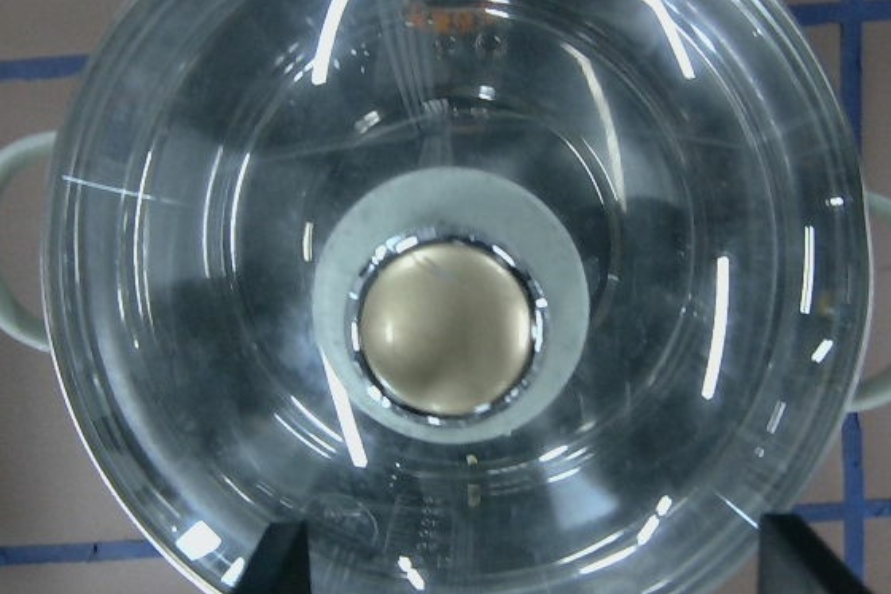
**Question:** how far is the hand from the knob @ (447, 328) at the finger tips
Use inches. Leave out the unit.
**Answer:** 1.9

